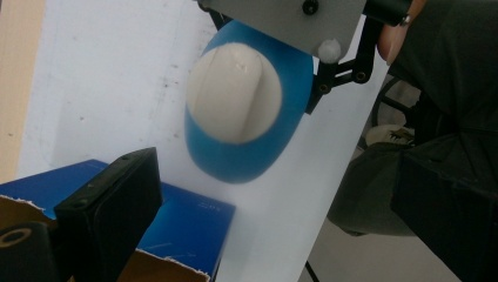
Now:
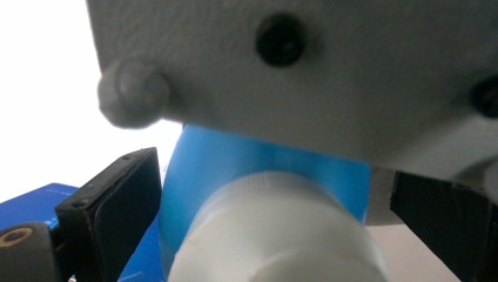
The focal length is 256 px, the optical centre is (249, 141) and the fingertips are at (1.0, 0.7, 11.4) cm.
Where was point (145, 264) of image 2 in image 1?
[171, 239]
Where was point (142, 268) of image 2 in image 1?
[170, 240]
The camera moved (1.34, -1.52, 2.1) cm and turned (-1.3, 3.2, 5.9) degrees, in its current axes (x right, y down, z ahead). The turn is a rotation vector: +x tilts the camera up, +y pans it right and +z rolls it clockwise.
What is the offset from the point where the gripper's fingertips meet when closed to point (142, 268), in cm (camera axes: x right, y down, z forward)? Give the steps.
Same point in image 1: (170, 240)
Lens distortion: small
With the camera's turn undone = (170, 240) rotated by (1.3, -3.2, -5.9) degrees = (165, 243)
Shift in y = 243 - 268 = -25 px
Pixels from centre = 243 - 141 = 102 px
Depth = (focal length · move down - pixels from centre · move ahead) / shift = (256 · (-1.52) - 102 · 2.1) / (-25) = (-389.12 - 214.2) / (-25) = -603.32 / (-25) = 24.1 cm
Right of the camera = (x - centre x) · depth / focal length = (142 - 249) · 24.1 / 256 = -10.1 cm
Down from the camera = (y - centre y) · depth / focal length = (268 - 141) · 24.1 / 256 = 12.0 cm
From the fingertips = (right, down, depth) - fingertips = (-10.1, 12.0, 24.1) - (1.0, 0.7, 11.4) = (-11.1, 11.3, 12.7) cm
Between the fingers? no
